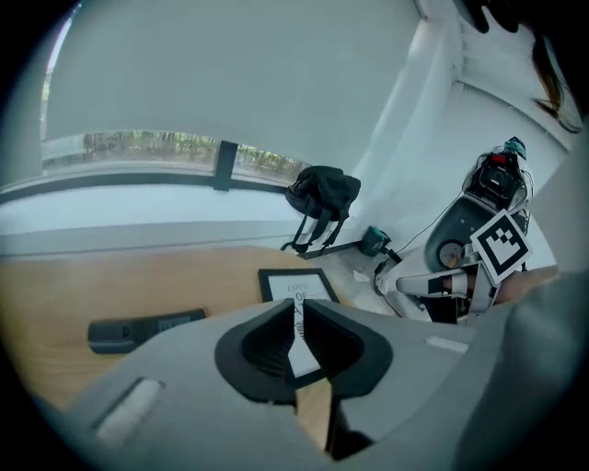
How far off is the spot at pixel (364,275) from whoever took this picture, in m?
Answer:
The distance from the camera to the spot at pixel (364,275) is 1.217 m.
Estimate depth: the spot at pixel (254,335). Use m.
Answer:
Looking through the camera, the spot at pixel (254,335) is about 0.062 m away.
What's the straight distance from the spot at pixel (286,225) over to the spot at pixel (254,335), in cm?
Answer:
The Euclidean distance from the spot at pixel (286,225) to the spot at pixel (254,335) measures 60.4 cm.
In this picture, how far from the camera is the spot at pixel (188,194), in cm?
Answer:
Along the camera's viewing axis, the spot at pixel (188,194) is 48.2 cm out.
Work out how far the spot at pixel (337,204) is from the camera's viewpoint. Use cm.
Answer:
The z-distance from the camera to the spot at pixel (337,204) is 69.6 cm.
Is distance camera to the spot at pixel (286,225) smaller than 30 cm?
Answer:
no
